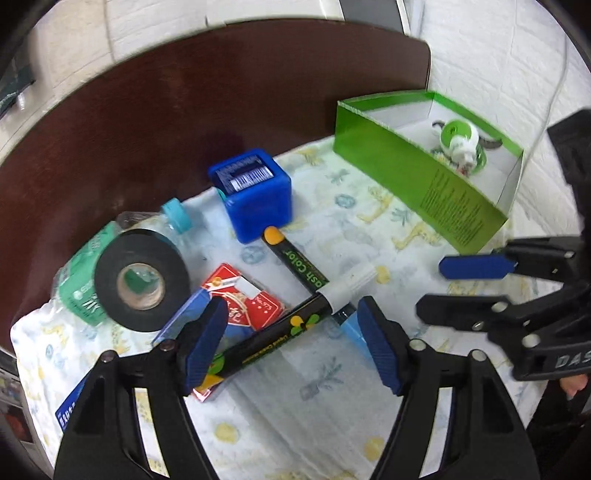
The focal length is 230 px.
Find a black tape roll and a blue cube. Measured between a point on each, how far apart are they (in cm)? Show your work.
Black tape roll: at (150, 249), depth: about 12.6 cm
Blue cube: at (253, 187), depth: about 15.6 cm
Offset in the image plane: about 7.8 cm
Depth offset = 15.6 - 12.6 = 3.0 cm
Distance = sqrt(offset in the image plane^2 + depth offset^2) = sqrt(7.8^2 + 3.0^2) = 8.4 cm
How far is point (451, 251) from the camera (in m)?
0.182
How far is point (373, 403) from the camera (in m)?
0.115
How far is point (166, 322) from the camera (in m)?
0.140
